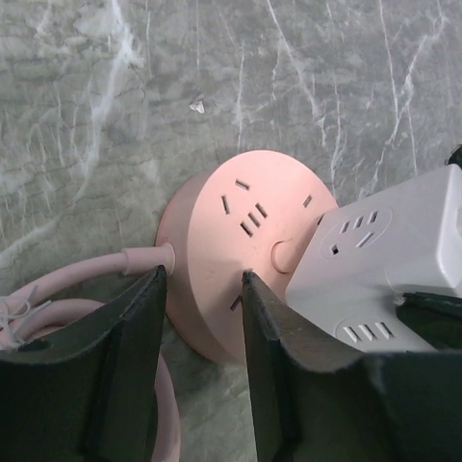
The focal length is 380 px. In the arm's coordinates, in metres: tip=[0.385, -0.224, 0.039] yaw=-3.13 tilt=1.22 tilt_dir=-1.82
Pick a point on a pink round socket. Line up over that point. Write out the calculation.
Pink round socket: at (245, 216)
Spot straight below the gripper: (203, 278)
Gap right in the picture ≈ 0.016 m
Gap up in the picture ≈ 0.028 m
Picture right, in the arm's axes = (cos(yaw), sin(yaw)) = (cos(-3.13), sin(-3.13)) = (-1.000, -0.012)
Picture up, in the arm's axes = (-sin(yaw), cos(yaw)) = (0.012, -1.000)
Move = gap right · picture right + gap up · picture up = 0.016 · (-1.000, -0.012) + 0.028 · (0.012, -1.000) = (-0.016, -0.028) m
Goal = tip + move = (0.385, -0.224) + (-0.016, -0.028) = (0.369, -0.252) m
Distance to move = √((-0.016)² + (-0.028)²) = 0.032 m
Lined up already (within 0.02 m)? 0.032 ≥ 0.02, so no
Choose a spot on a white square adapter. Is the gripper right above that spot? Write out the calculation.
White square adapter: at (423, 235)
Spot straight below the gripper: (203, 278)
Gap right in the picture ≈ 0.032 m
Gap up in the picture ≈ 0.009 m
Picture right, in the arm's axes = (cos(yaw), sin(yaw)) = (cos(-3.13), sin(-3.13)) = (-1.000, -0.012)
Picture up, in the arm's axes = (-sin(yaw), cos(yaw)) = (0.012, -1.000)
Move = gap right · picture right + gap up · picture up = 0.032 · (-1.000, -0.012) + 0.009 · (0.012, -1.000) = (-0.032, -0.009) m
Goal = tip + move = (0.385, -0.224) + (-0.032, -0.009) = (0.353, -0.233) m
Distance to move = √((-0.032)² + (-0.009)²) = 0.033 m
Lined up (within 0.02 m)? 0.033 ≥ 0.02, so no
